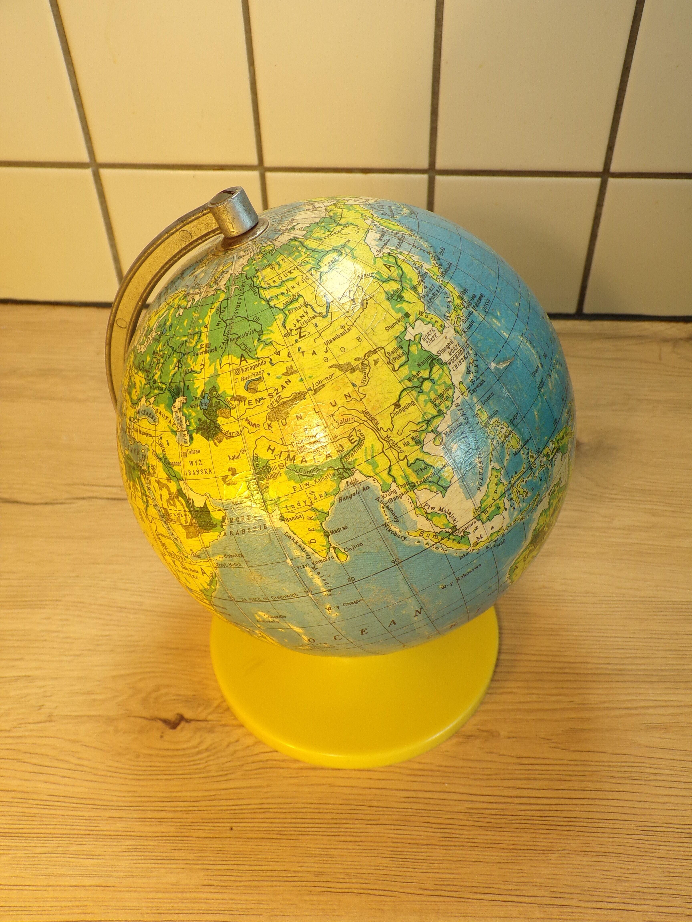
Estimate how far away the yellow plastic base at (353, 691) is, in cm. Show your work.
Opposite edges: (212, 663), (498, 654)
Physical size ~ 12.8 cm
Apparent size = sqrt((498 - 212)**2 + (663 - 654)**2) = 286 px
Focal length ~ 850 px
Distance from the camera = focal length * physical size / apparent size = 850 * 12.8 / 286 = 38.0 cm
